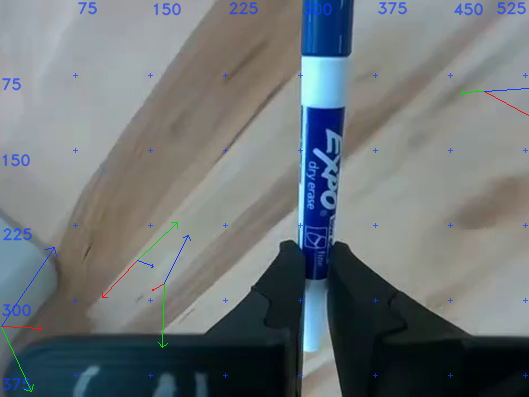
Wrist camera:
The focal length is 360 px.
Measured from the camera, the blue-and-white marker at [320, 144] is 9.0 cm away.
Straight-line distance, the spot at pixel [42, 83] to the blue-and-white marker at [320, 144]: 14.7 cm.
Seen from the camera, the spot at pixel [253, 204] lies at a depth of 17.8 cm.
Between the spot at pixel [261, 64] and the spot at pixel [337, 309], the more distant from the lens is the spot at pixel [261, 64].
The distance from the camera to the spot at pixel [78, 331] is 24.1 cm.
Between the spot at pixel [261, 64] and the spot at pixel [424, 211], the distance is 9.9 cm.
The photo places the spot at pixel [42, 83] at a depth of 17.0 cm.
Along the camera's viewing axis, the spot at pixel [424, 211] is 16.3 cm out.
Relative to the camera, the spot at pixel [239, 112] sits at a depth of 15.9 cm.
